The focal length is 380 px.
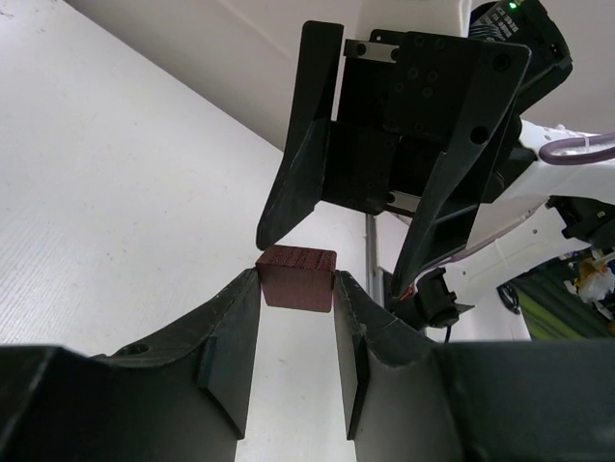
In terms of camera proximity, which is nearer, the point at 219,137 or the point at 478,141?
the point at 478,141

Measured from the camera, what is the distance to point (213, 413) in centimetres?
7.9

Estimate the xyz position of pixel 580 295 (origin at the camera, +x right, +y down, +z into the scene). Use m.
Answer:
(2.894, 0.680, 3.931)

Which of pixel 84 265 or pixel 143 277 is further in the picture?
pixel 143 277

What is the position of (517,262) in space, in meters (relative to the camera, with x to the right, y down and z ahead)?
(0.296, 0.044, 0.526)

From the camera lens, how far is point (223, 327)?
8.9cm

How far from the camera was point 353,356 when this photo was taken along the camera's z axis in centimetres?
7.8

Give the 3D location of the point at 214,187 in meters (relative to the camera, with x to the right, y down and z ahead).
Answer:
(-0.145, -0.067, 0.590)

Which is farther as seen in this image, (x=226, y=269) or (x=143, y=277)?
(x=226, y=269)

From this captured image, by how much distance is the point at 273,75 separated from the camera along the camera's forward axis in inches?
27.61

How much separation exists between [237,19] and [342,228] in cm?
41.6

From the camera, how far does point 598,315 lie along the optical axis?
4169 millimetres

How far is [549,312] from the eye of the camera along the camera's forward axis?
11.210 ft

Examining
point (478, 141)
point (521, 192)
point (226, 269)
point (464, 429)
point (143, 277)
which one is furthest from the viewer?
point (226, 269)

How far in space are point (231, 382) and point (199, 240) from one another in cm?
44.4

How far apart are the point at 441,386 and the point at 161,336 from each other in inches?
2.59

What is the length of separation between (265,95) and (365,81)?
55.7cm

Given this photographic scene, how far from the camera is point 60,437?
1.44 inches

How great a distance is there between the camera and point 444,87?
7.40 inches

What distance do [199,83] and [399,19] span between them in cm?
60.9

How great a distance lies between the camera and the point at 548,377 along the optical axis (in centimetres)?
3.1

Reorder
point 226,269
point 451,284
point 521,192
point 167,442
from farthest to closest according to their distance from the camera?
point 451,284 → point 226,269 → point 521,192 → point 167,442

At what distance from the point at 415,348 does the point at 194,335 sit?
0.047 meters
